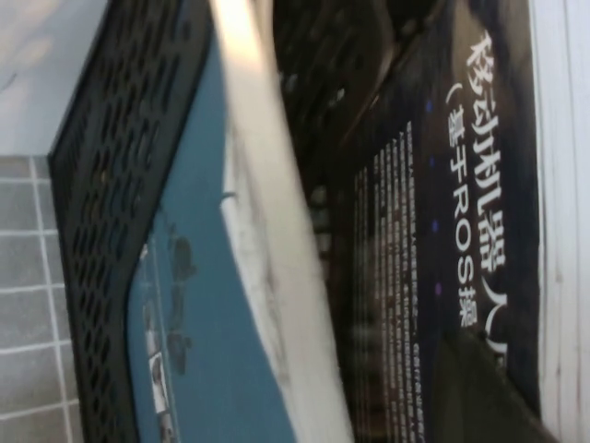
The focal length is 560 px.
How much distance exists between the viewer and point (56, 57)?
13.43 inches

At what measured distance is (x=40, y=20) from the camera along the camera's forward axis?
31.0 centimetres

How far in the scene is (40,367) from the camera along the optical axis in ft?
1.254

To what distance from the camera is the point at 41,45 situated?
0.328m

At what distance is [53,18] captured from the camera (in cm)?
31.1

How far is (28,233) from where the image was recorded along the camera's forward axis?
41.5 cm

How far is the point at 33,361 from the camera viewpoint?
38.2 cm

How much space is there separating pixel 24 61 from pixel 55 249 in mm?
142

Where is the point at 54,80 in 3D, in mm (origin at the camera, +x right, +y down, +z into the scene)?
(-151, -98, 360)

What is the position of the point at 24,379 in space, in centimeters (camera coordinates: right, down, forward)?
(-17.7, 9.7, 37.4)

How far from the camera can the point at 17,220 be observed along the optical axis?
1.363ft

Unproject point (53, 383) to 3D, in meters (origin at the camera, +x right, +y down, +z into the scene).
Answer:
(-0.161, 0.101, 0.382)

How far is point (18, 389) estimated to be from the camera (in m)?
0.370
